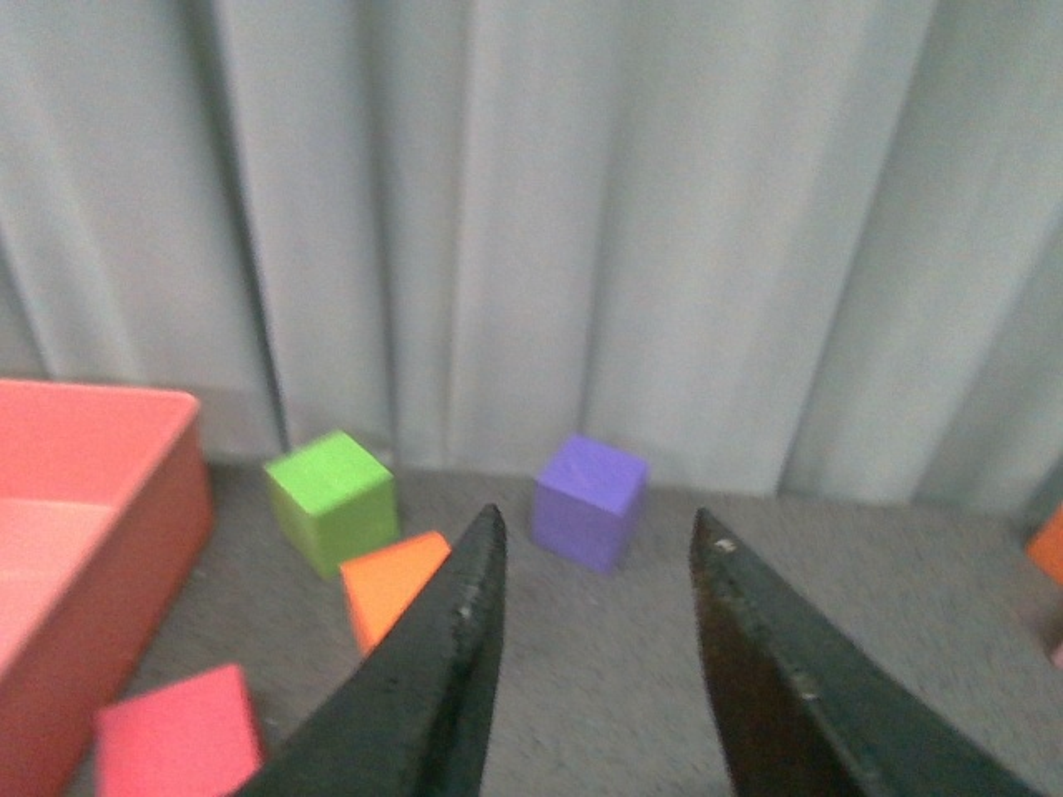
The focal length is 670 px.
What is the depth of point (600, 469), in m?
0.455
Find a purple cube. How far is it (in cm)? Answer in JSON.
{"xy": [592, 485], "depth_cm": 44.0}
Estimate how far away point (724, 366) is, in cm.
46.9
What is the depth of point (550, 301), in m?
0.446
